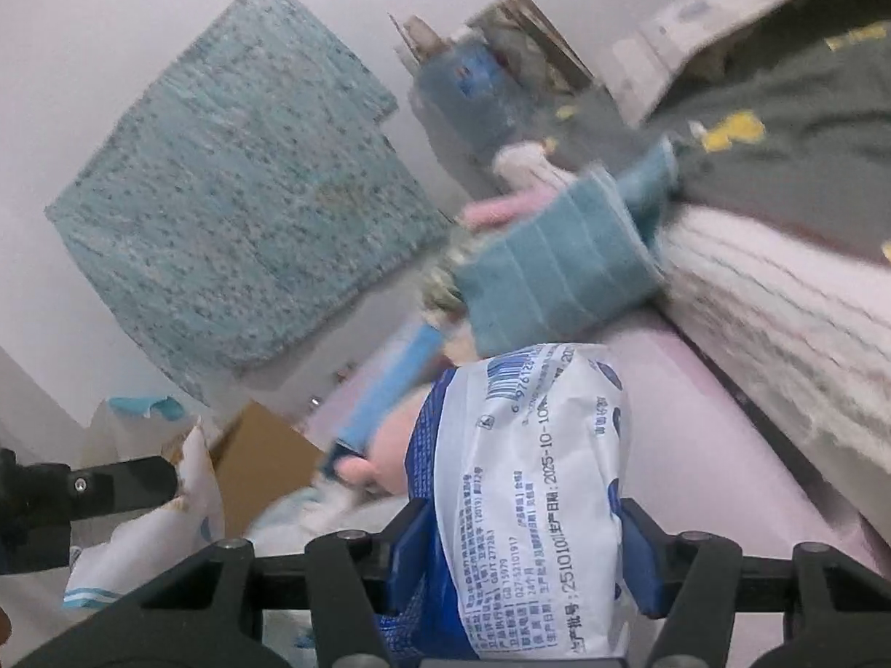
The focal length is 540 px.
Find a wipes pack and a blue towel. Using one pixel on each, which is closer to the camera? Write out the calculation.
Wipes pack: pixel (514, 452), depth ≈ 13.1 cm
Blue towel: pixel (571, 268), depth ≈ 36.3 cm
Depths: 13.1 < 36.3
Answer: wipes pack
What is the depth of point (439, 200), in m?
1.755
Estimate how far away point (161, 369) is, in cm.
163.7
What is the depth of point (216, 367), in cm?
173.1
